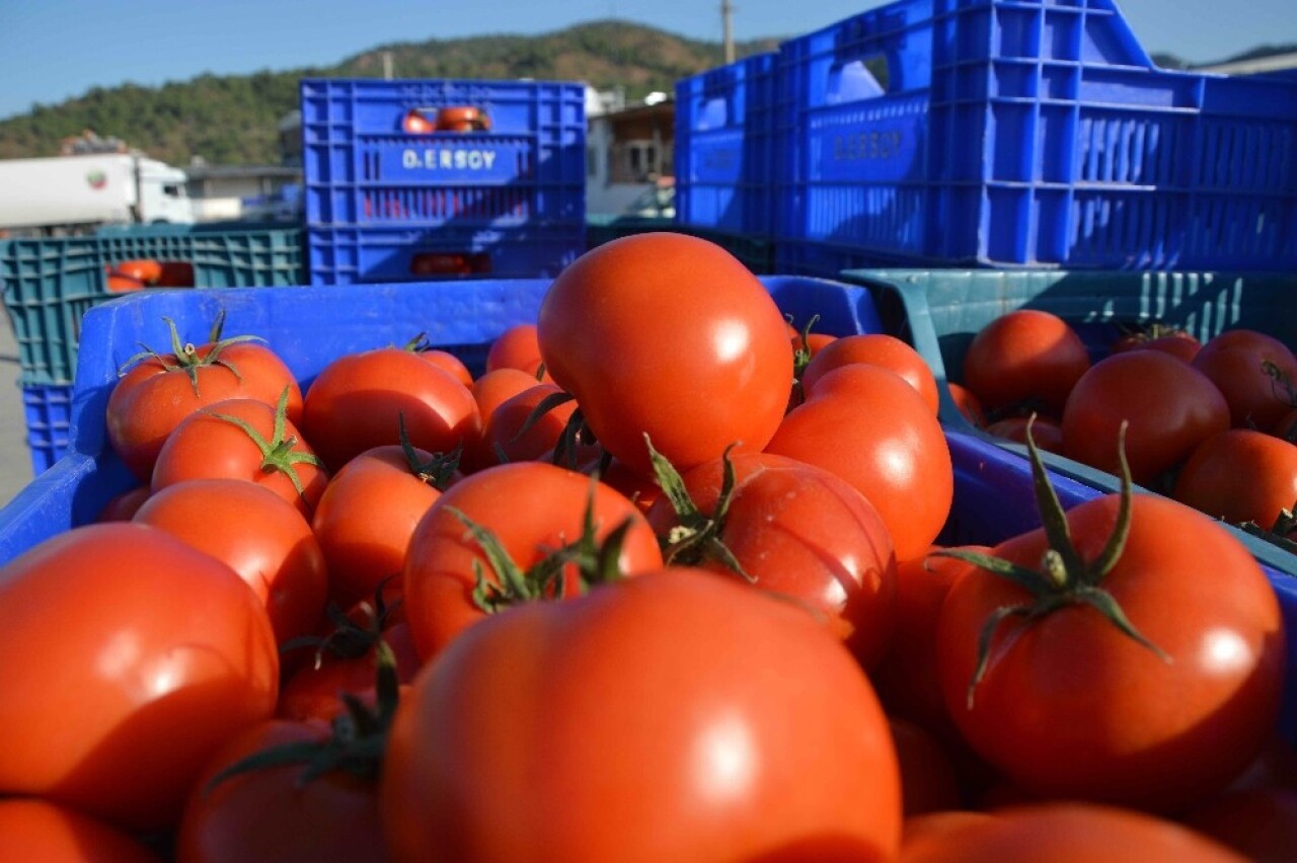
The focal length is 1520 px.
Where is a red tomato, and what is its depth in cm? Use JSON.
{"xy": [644, 736], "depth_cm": 28.0}
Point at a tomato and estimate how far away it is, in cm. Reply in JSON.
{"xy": [1108, 674], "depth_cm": 34.8}
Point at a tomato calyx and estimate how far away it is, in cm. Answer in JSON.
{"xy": [1057, 566], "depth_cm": 36.5}
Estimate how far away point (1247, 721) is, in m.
0.352
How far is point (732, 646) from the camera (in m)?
0.292
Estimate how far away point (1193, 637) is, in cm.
34.8
